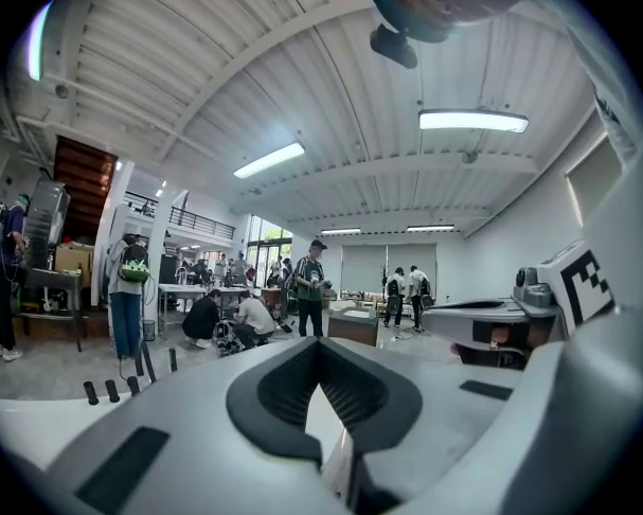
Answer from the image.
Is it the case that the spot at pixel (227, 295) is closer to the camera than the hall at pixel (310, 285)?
Nope.
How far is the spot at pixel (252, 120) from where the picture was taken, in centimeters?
150.8 cm.
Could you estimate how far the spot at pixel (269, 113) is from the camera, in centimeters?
144.2 cm.
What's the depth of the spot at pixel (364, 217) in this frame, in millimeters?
4308 mm.
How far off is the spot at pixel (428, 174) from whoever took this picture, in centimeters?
226.3 cm.
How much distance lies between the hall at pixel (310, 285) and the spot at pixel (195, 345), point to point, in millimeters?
1999 mm.
